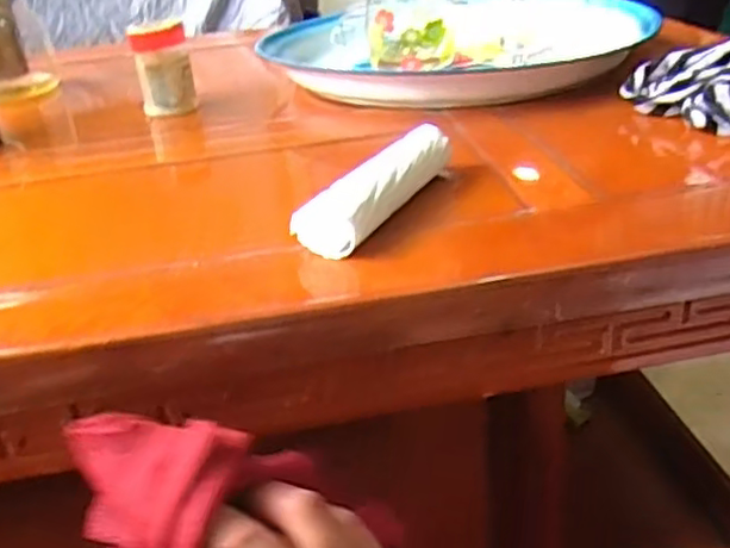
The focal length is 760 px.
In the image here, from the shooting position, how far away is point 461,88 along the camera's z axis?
2.036 feet

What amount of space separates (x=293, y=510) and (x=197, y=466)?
0.135 feet

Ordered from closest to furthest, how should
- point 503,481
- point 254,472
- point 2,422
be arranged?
point 254,472, point 2,422, point 503,481

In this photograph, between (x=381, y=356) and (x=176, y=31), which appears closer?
(x=381, y=356)

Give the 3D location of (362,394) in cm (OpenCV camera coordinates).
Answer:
(-0.1, 6.1, 38.2)

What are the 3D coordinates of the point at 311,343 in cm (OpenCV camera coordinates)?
(-2.5, 3.2, 35.4)

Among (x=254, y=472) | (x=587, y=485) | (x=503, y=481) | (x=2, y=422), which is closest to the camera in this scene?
(x=254, y=472)

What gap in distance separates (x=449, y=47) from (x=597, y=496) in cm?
51.4

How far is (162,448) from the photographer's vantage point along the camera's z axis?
30.1 centimetres

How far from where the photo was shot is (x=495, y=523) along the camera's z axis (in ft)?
1.831

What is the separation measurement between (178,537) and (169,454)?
0.033 meters

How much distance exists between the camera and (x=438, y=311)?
1.168ft

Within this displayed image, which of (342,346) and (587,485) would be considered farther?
(587,485)

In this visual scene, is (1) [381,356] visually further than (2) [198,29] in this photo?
No

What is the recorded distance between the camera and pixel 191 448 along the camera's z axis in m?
0.298

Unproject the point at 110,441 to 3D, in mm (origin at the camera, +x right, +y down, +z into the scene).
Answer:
(-103, 68, 311)

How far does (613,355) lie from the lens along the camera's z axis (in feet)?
1.299

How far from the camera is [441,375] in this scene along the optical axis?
380 mm

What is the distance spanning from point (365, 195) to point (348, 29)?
0.356 meters

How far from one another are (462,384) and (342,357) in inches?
2.54

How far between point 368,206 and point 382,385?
0.090 metres

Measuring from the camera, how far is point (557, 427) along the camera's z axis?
0.513m

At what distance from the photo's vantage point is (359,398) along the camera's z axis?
15.06 inches
